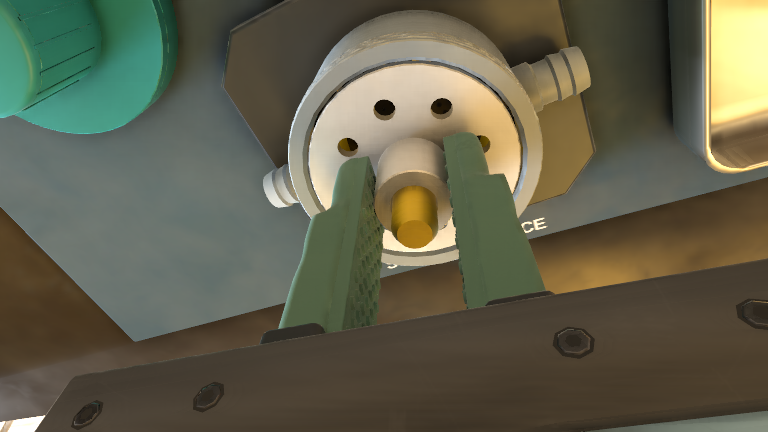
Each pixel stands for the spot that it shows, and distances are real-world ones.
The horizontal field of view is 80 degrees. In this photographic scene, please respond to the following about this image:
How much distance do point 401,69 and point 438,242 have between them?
0.065m

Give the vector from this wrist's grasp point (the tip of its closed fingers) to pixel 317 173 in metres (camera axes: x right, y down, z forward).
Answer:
(-0.032, 0.000, 0.005)

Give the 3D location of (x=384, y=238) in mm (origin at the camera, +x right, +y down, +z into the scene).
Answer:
(0, 8, 171)

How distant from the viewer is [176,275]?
0.263 metres

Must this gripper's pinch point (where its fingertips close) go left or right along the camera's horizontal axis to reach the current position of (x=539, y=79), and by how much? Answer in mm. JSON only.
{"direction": "right", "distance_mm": 43}

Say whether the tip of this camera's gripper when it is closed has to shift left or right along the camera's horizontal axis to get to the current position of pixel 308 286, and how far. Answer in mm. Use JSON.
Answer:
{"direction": "left", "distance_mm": 26}

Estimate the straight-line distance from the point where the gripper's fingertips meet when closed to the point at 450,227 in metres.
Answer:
0.028

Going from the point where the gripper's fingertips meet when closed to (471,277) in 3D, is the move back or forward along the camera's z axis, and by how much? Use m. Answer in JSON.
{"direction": "back", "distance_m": 0.062}

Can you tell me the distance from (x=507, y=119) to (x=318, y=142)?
6.0cm

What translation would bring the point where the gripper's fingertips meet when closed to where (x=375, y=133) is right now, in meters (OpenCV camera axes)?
(-0.012, -0.012, -0.004)

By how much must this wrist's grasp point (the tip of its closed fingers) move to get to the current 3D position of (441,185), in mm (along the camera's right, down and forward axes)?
(7, 6, -20)

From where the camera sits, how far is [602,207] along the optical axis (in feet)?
0.736

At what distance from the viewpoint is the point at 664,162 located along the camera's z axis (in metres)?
0.209

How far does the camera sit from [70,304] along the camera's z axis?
29.2 cm

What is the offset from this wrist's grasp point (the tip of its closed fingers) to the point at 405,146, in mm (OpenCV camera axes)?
(-3, -7, -9)

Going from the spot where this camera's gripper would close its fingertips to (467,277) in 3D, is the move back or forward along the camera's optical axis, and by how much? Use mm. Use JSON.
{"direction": "back", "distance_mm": 61}

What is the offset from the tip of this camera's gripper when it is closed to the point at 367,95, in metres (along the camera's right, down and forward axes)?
(-0.014, -0.022, -0.011)

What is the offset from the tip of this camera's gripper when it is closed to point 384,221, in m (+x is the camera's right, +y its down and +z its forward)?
(-0.009, 0.016, -0.012)

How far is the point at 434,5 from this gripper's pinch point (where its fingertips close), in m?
0.062
